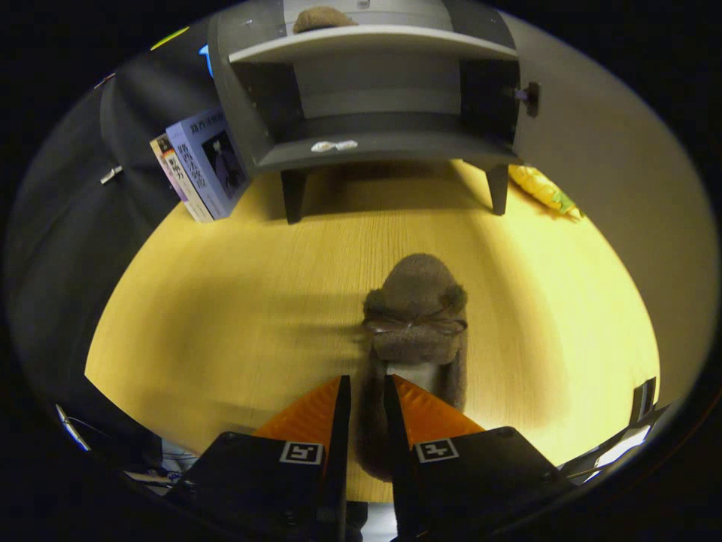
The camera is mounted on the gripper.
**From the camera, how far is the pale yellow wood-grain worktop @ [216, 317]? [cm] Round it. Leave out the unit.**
25

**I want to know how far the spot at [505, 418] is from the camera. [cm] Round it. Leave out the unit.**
16

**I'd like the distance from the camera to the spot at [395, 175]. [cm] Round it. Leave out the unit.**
41

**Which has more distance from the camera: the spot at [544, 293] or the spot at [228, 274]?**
spot at [228, 274]

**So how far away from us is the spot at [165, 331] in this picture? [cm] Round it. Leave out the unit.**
24

